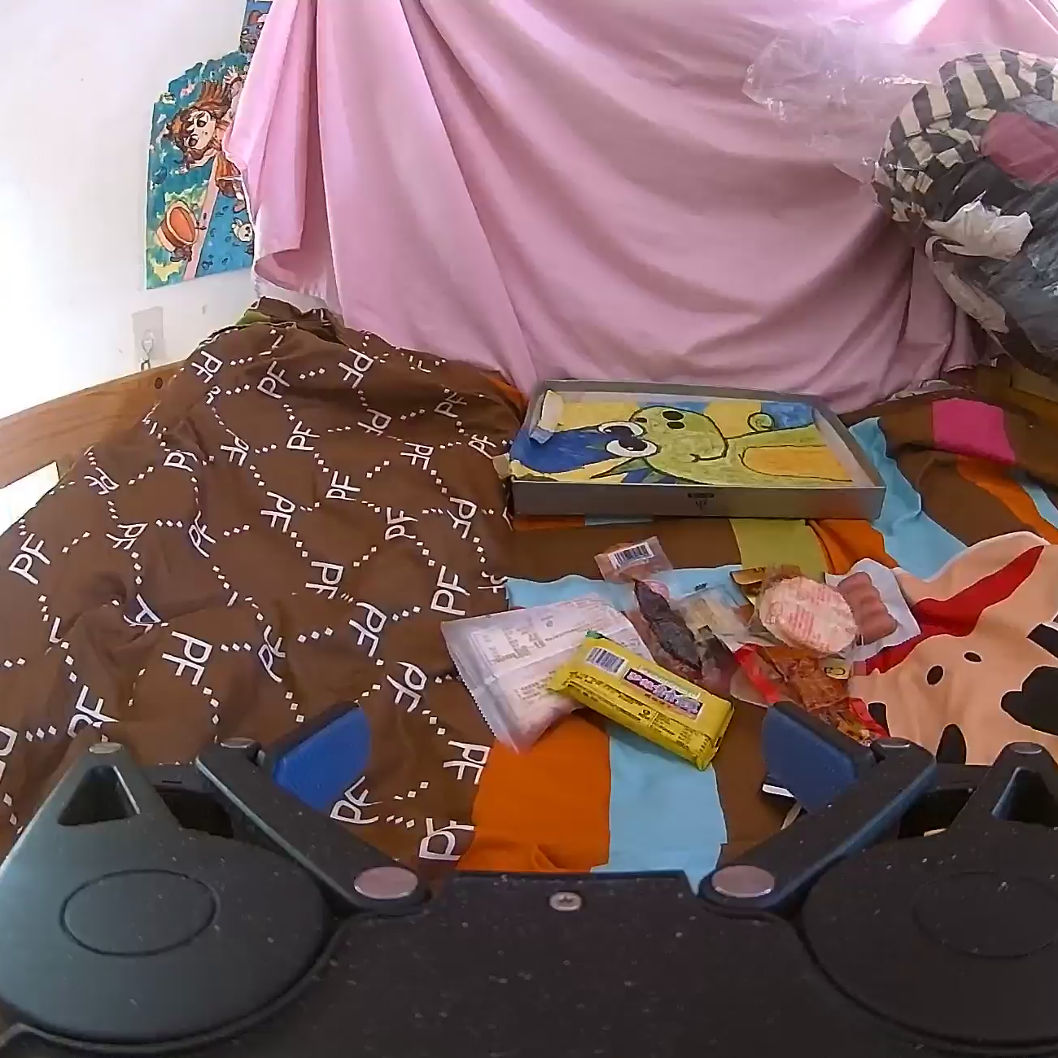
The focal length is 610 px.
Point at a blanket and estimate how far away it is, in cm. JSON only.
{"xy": [263, 556], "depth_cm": 42.0}
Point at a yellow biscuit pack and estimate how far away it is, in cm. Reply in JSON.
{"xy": [606, 677], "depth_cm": 37.3}
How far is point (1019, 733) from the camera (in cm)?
28.9
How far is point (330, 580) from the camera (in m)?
0.433
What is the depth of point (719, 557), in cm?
50.7
